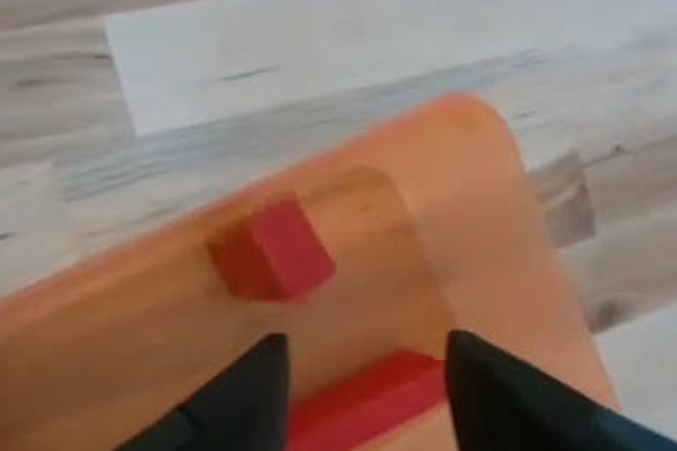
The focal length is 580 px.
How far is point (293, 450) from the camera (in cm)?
19.3
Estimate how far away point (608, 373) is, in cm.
26.7
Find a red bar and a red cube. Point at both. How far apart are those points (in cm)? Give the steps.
Red bar: pixel (351, 412), depth ≈ 20.1 cm
Red cube: pixel (271, 252), depth ≈ 17.8 cm
Difference in the image plane ≈ 6.1 cm
Depth difference = 20.1 - 17.8 = 2.3 cm
Total distance = sqrt(difference in the image plane^2 + depth difference^2) = sqrt(6.1^2 + 2.3^2) = 6.5 cm
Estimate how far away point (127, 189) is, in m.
0.202
